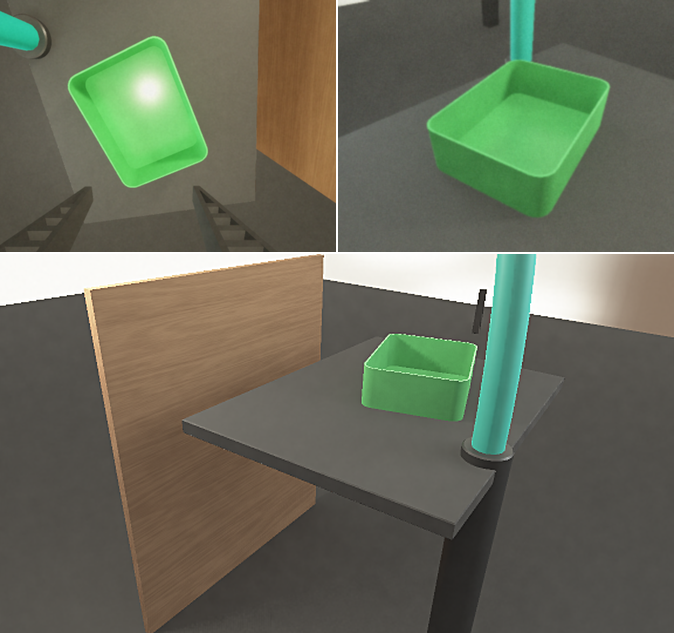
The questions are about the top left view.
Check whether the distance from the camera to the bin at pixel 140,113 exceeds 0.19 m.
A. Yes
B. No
A

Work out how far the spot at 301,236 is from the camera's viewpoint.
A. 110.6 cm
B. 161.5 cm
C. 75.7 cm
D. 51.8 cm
B

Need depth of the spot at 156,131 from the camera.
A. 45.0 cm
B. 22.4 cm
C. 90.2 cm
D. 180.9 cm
A

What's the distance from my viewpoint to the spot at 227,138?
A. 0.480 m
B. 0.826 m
A

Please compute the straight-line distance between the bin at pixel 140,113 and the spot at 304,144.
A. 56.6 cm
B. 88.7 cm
A

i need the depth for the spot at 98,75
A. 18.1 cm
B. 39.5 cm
B

